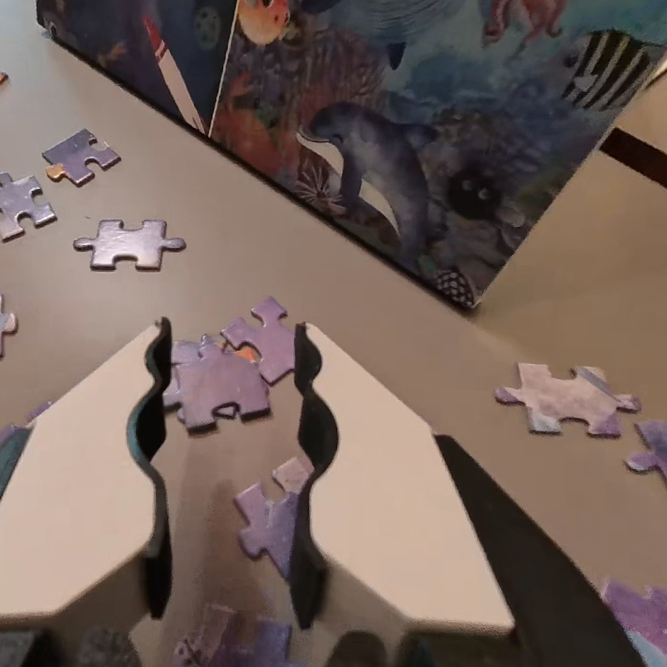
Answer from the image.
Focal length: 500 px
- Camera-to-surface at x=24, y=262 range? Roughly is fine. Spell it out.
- Twenty centimetres.
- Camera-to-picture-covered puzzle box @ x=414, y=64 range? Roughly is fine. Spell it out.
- Nineteen centimetres.
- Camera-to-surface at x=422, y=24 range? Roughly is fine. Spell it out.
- Nineteen centimetres.
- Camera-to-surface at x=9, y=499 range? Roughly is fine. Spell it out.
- Seven centimetres.
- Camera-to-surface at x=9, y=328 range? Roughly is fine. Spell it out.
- Eighteen centimetres.
